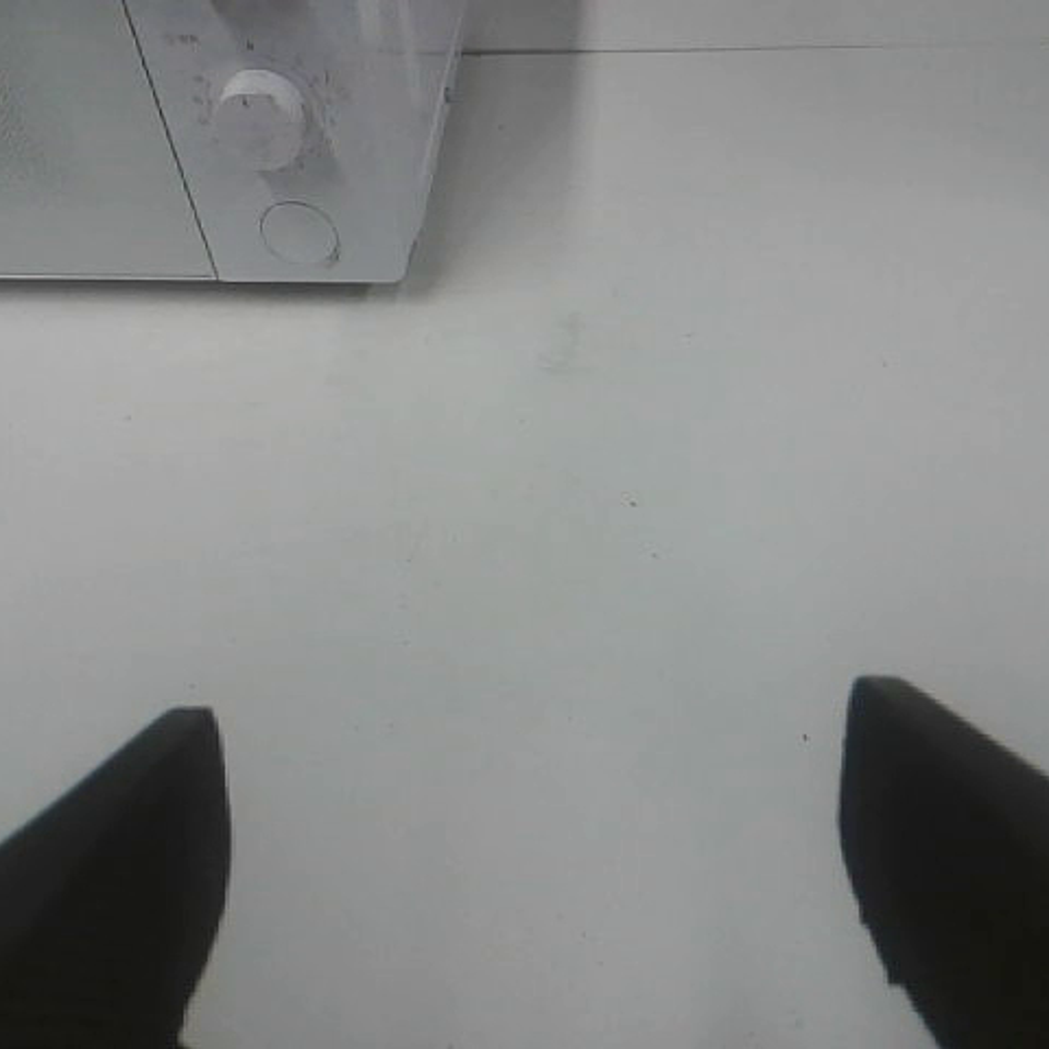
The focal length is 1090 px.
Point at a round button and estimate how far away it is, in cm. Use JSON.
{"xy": [300, 234], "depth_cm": 51.1}
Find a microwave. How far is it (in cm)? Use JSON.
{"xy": [95, 140], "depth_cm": 48.0}
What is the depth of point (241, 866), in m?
0.368
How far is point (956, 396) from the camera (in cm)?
48.7
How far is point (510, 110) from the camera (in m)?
0.650
